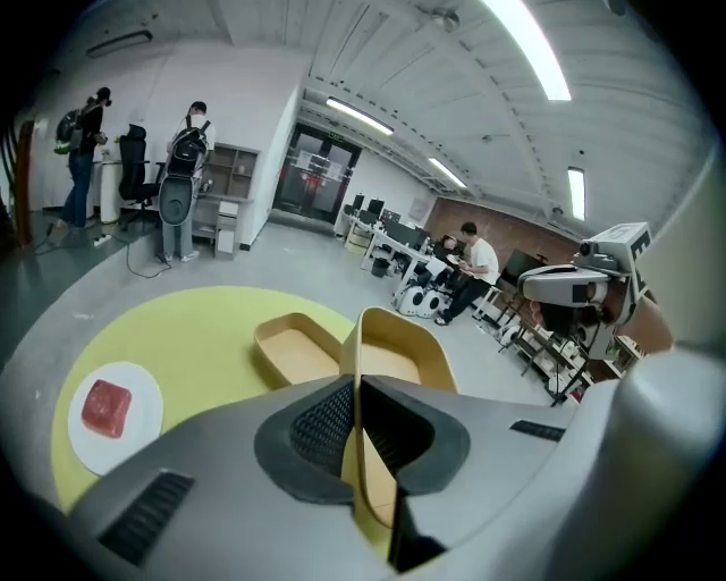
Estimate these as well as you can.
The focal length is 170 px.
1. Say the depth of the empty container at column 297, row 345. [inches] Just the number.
11.9
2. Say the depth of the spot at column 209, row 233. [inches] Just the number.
63.6
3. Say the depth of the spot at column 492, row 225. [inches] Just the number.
144.7
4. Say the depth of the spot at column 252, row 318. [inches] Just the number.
12.5
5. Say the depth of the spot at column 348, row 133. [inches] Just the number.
124.2
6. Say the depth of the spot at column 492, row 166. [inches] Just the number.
93.3
